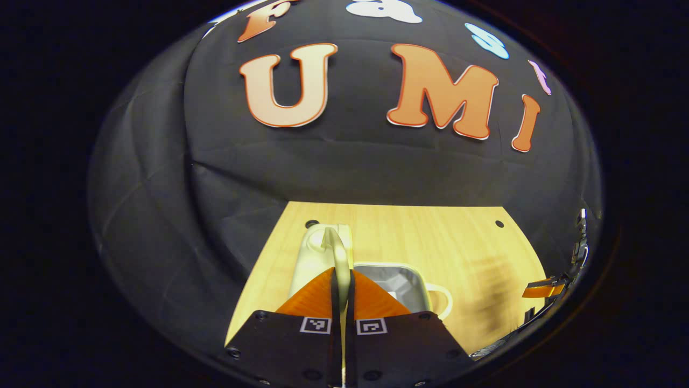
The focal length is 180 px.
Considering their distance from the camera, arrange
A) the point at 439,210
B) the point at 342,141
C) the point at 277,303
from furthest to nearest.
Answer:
the point at 439,210, the point at 342,141, the point at 277,303

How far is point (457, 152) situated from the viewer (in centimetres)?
50.4

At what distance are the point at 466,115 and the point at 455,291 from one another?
63.1 centimetres

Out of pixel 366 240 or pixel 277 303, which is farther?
pixel 366 240

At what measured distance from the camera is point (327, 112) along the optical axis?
454 mm

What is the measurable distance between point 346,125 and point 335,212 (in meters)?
0.41

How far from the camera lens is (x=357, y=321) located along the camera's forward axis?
0.212 feet

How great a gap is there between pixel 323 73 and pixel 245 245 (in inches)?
37.16

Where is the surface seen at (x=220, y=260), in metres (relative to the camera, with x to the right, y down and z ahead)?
(-0.649, 0.380, 0.680)

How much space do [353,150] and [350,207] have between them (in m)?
0.32

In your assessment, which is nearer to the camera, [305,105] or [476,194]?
[305,105]

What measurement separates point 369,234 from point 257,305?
1.558ft

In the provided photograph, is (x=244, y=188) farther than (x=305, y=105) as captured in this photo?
Yes

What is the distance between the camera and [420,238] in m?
0.59

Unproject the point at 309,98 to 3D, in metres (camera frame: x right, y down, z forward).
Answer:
(-0.100, -0.326, 0.422)

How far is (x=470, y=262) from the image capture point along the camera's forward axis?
1.494 ft

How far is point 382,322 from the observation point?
0.204ft

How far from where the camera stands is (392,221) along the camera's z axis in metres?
0.68

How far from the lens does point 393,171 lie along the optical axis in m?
0.59

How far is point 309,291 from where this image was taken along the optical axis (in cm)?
10.0

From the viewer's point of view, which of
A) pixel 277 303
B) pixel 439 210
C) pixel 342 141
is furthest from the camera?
pixel 439 210

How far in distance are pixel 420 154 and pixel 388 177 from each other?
0.497 ft

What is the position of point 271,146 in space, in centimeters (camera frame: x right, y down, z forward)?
(-25.8, -20.5, 55.0)
